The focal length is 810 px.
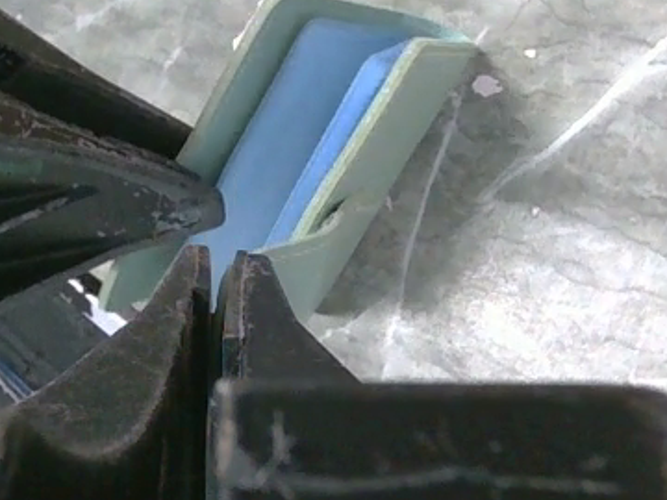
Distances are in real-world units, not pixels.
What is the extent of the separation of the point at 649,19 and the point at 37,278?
167 millimetres

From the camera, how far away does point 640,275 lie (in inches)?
8.61

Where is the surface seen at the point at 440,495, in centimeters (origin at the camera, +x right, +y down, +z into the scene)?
(0.4, 1.0, 3.3)

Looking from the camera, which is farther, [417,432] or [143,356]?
[143,356]

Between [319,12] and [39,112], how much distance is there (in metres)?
0.07

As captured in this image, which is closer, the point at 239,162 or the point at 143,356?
the point at 143,356

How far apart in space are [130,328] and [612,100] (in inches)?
6.18

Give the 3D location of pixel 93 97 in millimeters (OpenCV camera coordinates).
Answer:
(-57, -36, 185)

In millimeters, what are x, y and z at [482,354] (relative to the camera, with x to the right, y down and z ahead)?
(43, 30, 244)

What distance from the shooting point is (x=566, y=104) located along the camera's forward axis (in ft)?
0.73

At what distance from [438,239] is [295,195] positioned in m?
0.07

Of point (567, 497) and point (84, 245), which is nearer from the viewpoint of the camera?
point (567, 497)

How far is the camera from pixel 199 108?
0.945 ft

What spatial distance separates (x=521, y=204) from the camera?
0.23m

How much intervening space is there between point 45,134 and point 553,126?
5.35 inches

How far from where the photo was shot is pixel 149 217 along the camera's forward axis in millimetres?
189

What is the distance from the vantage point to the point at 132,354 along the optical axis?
0.313ft

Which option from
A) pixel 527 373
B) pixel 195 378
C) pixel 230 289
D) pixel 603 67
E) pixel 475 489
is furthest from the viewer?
pixel 527 373

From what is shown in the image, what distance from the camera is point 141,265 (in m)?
0.22

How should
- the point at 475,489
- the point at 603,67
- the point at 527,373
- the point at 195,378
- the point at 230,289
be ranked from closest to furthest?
the point at 475,489 < the point at 195,378 < the point at 230,289 < the point at 603,67 < the point at 527,373

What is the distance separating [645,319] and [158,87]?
0.605 ft

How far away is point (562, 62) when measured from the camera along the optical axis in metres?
0.22

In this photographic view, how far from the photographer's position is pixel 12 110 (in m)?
0.16
